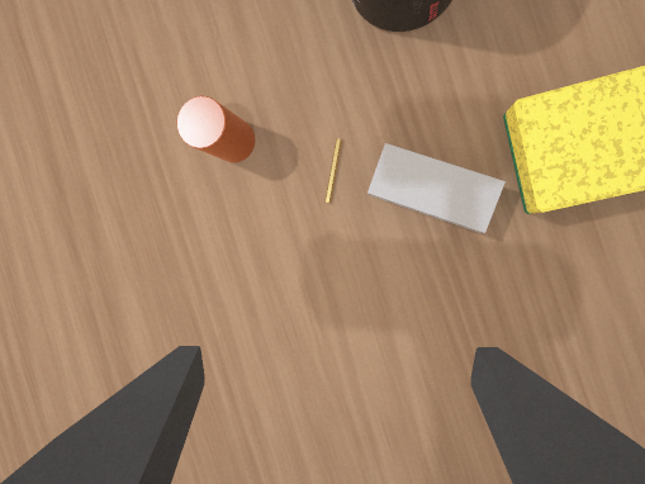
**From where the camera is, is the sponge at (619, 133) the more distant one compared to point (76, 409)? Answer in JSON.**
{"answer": false}

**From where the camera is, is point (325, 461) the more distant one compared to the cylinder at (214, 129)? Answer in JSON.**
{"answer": true}

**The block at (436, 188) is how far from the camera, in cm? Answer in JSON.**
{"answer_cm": 27.5}

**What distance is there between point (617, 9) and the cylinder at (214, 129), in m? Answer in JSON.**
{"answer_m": 0.261}

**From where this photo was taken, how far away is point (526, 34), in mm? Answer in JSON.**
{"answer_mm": 284}

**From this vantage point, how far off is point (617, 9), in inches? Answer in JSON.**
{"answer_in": 10.8}

